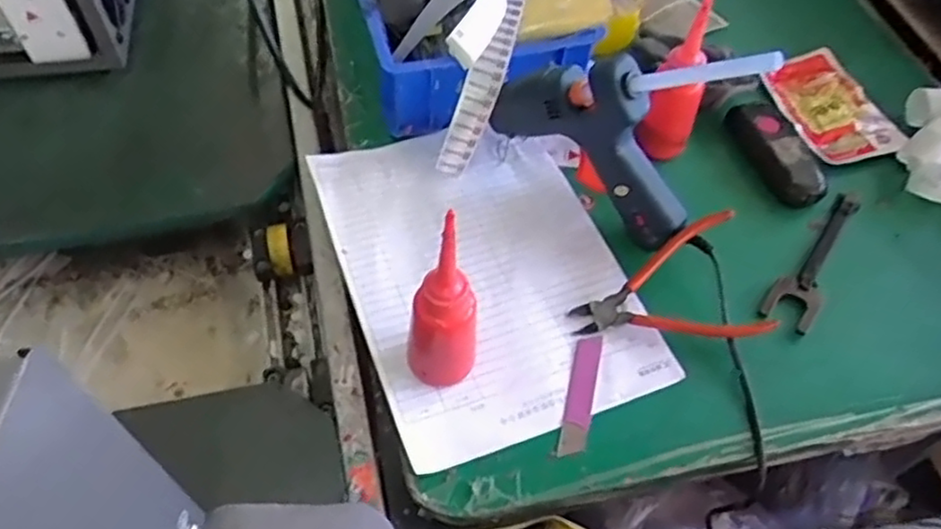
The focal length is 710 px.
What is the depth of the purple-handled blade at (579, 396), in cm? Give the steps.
Edges: (591, 336), (570, 454)
True size parallel to the image plane: about 8.6 cm
Apparent size = sqrt((591 - 570)^2 + (454 - 336)^2) = 120 px
Depth = focal length * true size / apparent size = 710 * 8.6 / 120 = 50.9 cm
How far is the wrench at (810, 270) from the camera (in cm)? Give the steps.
Edges: (860, 205), (795, 325)
True size parallel to the image plane: about 11.1 cm
Apparent size = sqrt((860 - 795)^2 + (325 - 205)^2) = 136 px
Depth = focal length * true size / apparent size = 710 * 11.1 / 136 = 57.9 cm
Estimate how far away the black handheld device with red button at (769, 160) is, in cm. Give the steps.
Edges: (742, 104), (814, 204)
True size parallel to the image plane: about 10.8 cm
Apparent size = sqrt((814 - 742)^2 + (204 - 104)^2) = 123 px
Depth = focal length * true size / apparent size = 710 * 10.8 / 123 = 62.3 cm
